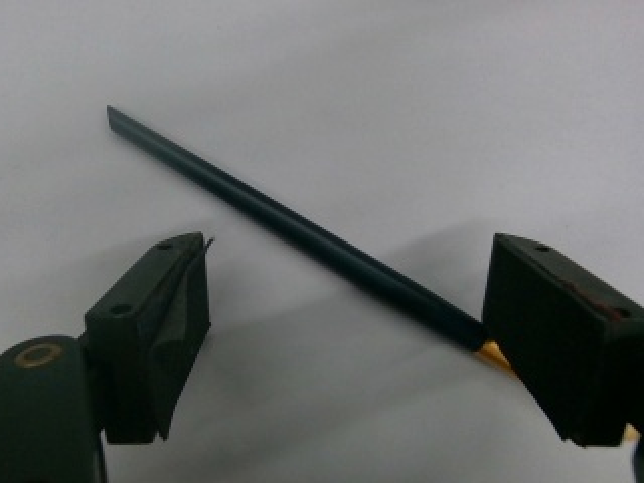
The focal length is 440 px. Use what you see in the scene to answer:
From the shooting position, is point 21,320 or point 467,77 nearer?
point 21,320

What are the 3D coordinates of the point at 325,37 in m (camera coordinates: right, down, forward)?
(0.001, -0.056, 0.120)

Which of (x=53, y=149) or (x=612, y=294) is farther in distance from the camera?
(x=53, y=149)

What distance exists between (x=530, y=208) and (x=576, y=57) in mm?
47

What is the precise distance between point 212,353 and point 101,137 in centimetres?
6.2

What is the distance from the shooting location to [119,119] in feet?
0.355

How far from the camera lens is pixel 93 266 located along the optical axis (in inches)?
4.14

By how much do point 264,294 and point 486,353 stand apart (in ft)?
0.186

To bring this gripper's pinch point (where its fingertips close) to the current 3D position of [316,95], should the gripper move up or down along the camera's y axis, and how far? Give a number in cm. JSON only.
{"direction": "up", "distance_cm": 4.7}

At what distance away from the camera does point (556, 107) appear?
0.404 feet

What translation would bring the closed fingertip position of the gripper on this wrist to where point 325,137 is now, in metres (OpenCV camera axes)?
(-0.005, -0.035, 0.002)

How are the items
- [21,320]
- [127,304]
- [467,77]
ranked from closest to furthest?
[127,304]
[21,320]
[467,77]

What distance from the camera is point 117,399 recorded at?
2.48 inches

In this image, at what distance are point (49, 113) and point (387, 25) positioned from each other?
0.306ft

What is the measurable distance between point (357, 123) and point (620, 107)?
0.246ft

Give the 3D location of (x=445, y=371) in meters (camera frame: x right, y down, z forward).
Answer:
(0.031, 0.032, 0.110)

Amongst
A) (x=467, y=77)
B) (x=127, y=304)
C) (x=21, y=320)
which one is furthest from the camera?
(x=467, y=77)

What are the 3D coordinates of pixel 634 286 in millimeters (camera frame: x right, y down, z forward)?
(83, 12, 118)

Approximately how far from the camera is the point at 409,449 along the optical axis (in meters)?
0.106

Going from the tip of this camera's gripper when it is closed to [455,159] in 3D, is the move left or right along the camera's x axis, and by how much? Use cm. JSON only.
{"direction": "right", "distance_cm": 3.0}

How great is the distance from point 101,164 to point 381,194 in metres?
0.072

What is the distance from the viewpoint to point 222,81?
4.54 inches

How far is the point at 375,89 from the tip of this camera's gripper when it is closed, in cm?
5.0

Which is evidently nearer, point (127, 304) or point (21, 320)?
point (127, 304)

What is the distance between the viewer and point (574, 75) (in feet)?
0.410

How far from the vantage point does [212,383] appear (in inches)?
4.10

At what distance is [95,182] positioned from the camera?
108 millimetres
